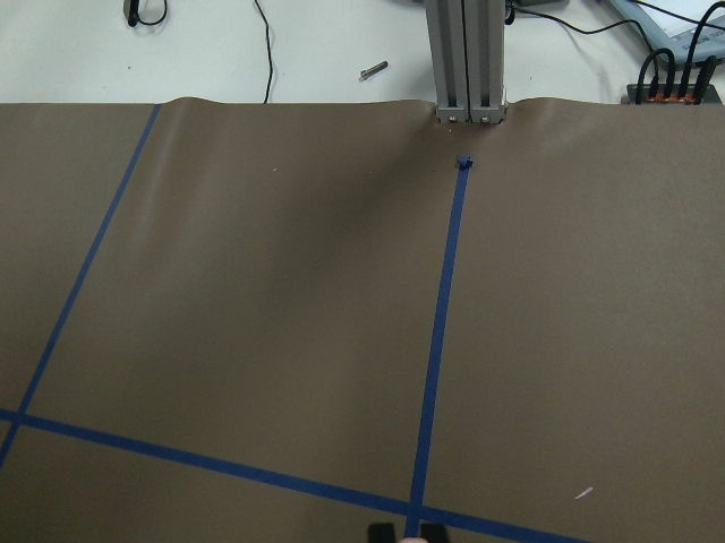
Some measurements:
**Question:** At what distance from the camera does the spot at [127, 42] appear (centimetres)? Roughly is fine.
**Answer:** 91

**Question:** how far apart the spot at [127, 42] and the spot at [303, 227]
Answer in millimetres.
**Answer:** 625

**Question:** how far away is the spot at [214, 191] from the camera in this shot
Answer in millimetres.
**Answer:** 586

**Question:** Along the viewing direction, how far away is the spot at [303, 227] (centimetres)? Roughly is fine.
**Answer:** 54

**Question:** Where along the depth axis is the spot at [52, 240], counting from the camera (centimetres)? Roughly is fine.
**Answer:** 61

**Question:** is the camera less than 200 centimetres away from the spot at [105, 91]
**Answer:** Yes

